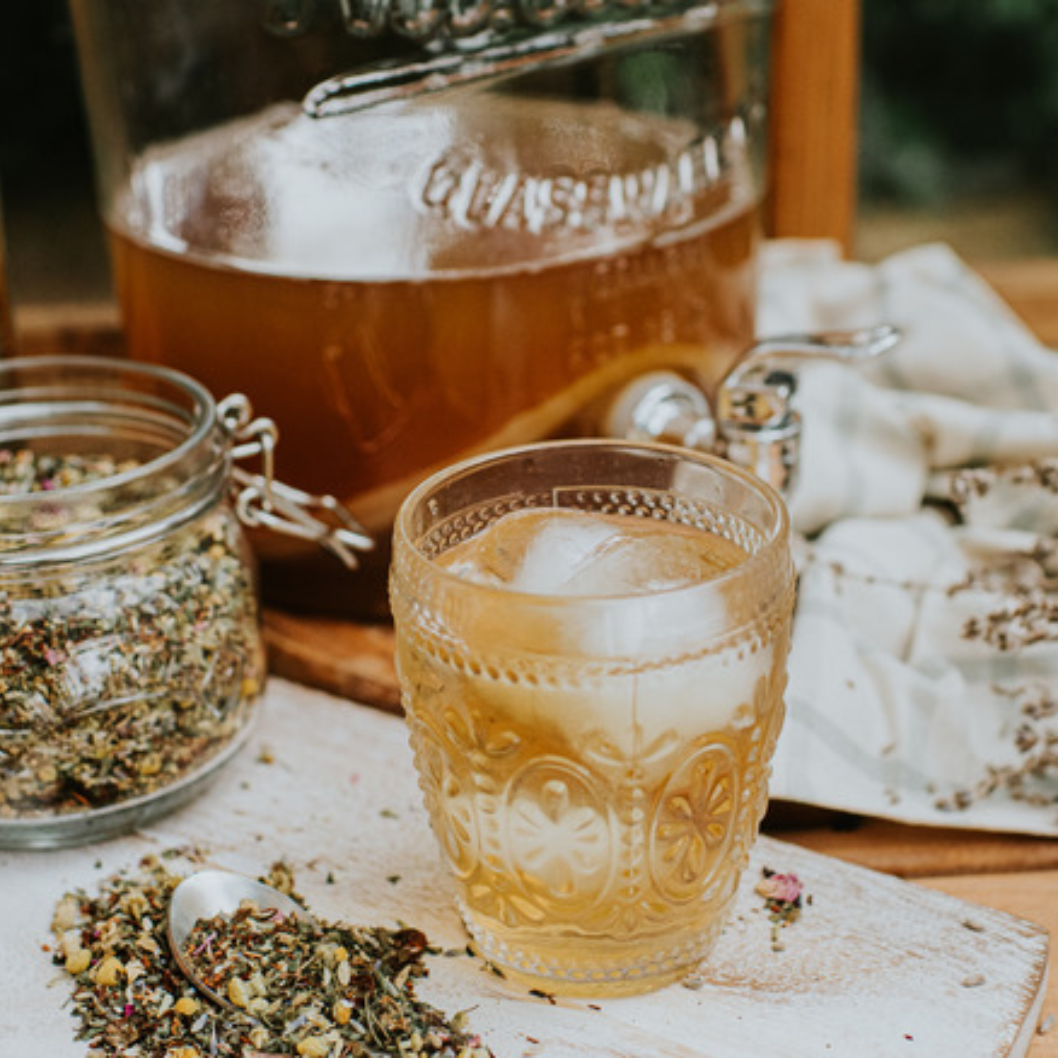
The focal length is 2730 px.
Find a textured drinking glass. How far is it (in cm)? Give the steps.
Pixel: (593, 699)
Edges: (588, 443), (597, 993)
Apparent size = sqrt((597 - 588)^2 + (993 - 443)^2) = 550 px
Real size: about 11.0 cm
Depth = focal length * real size / apparent size = 2730 * 11.0 / 550 = 54.6 cm
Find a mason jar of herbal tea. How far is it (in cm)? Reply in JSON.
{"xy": [49, 595], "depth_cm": 59.5}
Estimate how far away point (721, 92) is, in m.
0.701
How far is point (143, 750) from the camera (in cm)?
60.5
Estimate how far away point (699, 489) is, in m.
0.574
